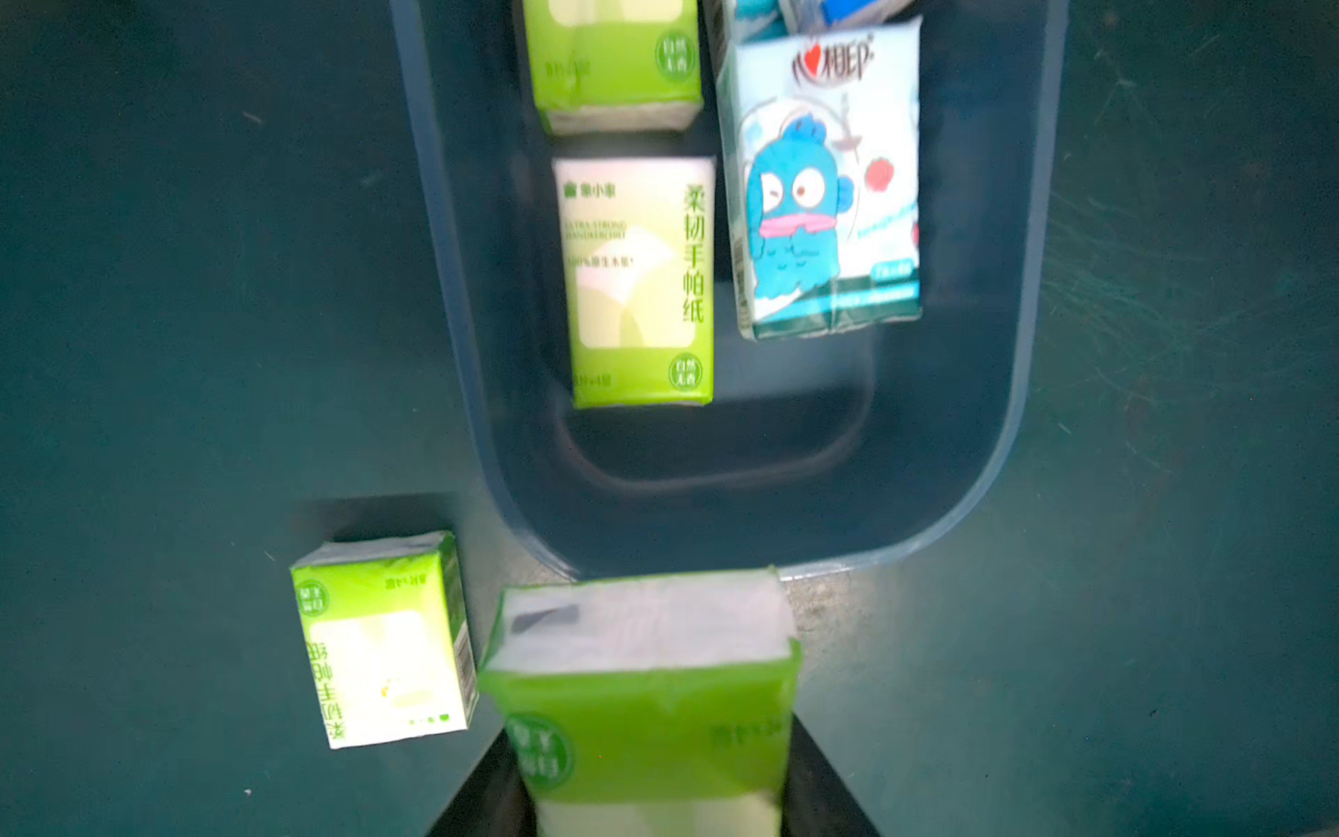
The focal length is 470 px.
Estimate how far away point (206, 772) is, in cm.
20.8
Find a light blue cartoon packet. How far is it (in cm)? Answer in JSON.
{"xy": [820, 100], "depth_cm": 13.1}
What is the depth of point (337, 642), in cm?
17.3
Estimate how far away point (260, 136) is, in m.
0.158
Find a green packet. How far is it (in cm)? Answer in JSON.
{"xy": [639, 675], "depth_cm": 6.2}
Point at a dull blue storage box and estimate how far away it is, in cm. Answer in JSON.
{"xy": [848, 443], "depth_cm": 20.0}
